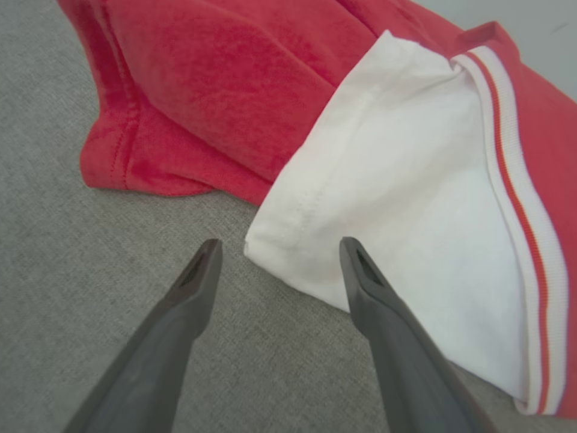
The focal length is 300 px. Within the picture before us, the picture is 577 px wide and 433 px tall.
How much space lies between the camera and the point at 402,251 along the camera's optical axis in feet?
0.388

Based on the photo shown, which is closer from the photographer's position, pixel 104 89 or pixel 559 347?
pixel 559 347

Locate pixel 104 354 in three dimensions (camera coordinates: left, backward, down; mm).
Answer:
(68, -104, 51)

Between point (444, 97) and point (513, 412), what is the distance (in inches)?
5.10

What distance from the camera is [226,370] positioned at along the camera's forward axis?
0.102 metres

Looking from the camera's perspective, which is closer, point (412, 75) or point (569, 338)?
point (569, 338)

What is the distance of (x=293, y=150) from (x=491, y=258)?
0.296ft

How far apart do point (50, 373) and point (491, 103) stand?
0.211 metres

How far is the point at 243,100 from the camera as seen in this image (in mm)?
118

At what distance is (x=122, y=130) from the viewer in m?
0.133

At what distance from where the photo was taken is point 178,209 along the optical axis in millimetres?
128

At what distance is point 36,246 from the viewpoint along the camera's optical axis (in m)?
0.122

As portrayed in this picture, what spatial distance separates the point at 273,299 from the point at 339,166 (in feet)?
0.190

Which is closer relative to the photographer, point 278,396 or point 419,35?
point 278,396

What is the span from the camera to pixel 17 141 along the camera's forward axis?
0.145m

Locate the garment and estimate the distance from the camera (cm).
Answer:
[398, 180], 11.9 cm

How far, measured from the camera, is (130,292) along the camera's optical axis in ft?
0.371

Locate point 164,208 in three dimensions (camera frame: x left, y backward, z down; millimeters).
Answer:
(54, -129, -3)
